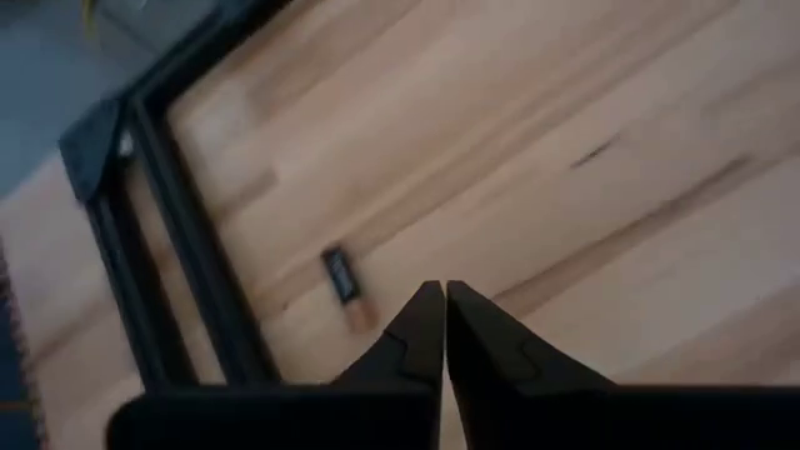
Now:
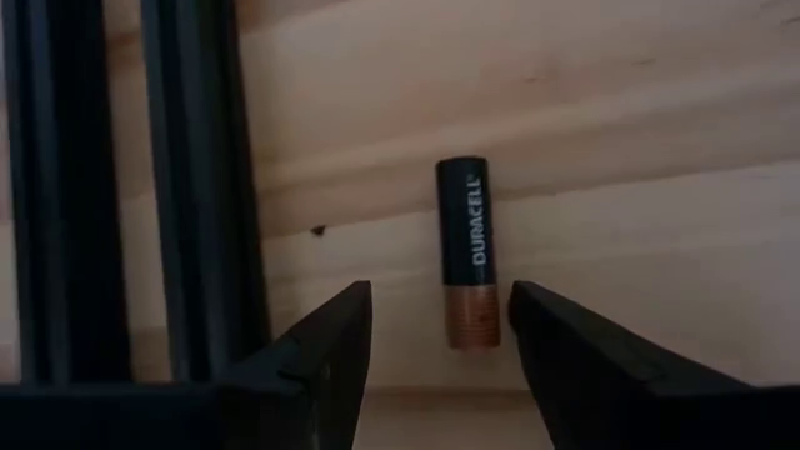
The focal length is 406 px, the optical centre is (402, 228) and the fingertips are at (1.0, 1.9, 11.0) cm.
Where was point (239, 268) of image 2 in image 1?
[252, 340]
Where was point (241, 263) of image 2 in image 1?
[253, 337]
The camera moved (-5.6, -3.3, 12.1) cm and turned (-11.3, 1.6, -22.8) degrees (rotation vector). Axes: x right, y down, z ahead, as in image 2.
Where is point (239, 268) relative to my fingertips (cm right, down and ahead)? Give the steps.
Match in image 1: (252, 340)
Lens distortion: small
Corrected for the turn = (252, 340) rotated by (11.3, -1.6, 22.8) degrees = (226, 192)
Parallax in y = 192 - 268 = -76 px
Pixels from centre = 192 - 228 = -36 px
Depth = (focal length × move down - pixels from centre × move ahead) / parallax = (406 × (-3.3) - (-36) × 12.1) / (-76) = (-1339.8 - (-435.6)) / (-76) = -904.2 / (-76) = 11.9 cm
Right of the camera = (x - centre x) × depth / focal length = (239 - 402) × 11.9 / 406 = -4.8 cm
Down from the camera = (y - centre y) × depth / focal length = (268 - 228) × 11.9 / 406 = 1.2 cm
Offset = (right, down, depth) - fingertips = (-4.8, 1.2, 11.9) - (1.0, 1.9, 11.0) = (-5.8, -0.7, 0.9) cm
Between the fingers? no
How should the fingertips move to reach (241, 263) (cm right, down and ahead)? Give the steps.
Match in image 1: (253, 337)
Lens distortion: small
Corrected for the turn = (253, 337) rotated by (11.3, -1.6, 22.8) degrees = (228, 190)
Parallax in y = 190 - 263 = -73 px
Pixels from centre = 190 - 228 = -38 px
Depth = (focal length × move down - pixels from centre × move ahead) / parallax = (406 × (-3.3) - (-38) × 12.1) / (-73) = (-1339.8 - (-459.8)) / (-73) = -880 / (-73) = 12.1 cm
Right of the camera = (x - centre x) × depth / focal length = (241 - 402) × 12.1 / 406 = -4.8 cm
Down from the camera = (y - centre y) × depth / focal length = (263 - 228) × 12.1 / 406 = 1.0 cm
Offset = (right, down, depth) - fingertips = (-4.8, 1.0, 12.1) - (1.0, 1.9, 11.0) = (-5.8, -0.9, 1.1) cm
Between the fingers? no
